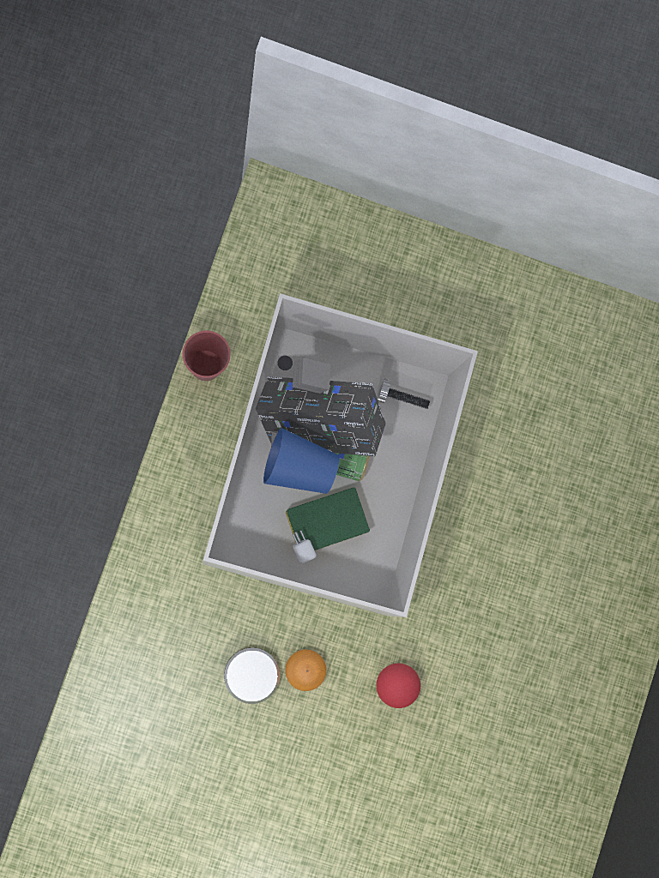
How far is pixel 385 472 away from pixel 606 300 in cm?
46.0

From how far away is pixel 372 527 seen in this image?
7.789 ft

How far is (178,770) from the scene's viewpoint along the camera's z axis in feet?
7.582

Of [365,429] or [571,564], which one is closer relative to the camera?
[365,429]

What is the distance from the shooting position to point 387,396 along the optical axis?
239.9 cm

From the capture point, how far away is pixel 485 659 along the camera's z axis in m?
2.371

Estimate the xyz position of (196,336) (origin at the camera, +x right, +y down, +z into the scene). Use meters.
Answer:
(-0.201, -0.156, 2.288)

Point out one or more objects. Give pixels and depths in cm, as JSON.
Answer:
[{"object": "sponge", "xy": [329, 519], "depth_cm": 232.9}, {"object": "charger", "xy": [303, 549], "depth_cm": 228.4}]

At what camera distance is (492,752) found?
92.76 inches

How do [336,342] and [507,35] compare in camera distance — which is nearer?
[336,342]

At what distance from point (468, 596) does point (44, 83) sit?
5.178 ft

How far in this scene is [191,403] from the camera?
7.786 ft

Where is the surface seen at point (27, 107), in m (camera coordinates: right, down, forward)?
(-0.650, -0.713, 3.243)

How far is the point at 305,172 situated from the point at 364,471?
489 millimetres

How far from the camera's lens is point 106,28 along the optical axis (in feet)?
10.751

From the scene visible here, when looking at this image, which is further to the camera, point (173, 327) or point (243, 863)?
point (173, 327)

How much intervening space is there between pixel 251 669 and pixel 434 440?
1.484 feet

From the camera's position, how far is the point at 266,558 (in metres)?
2.354
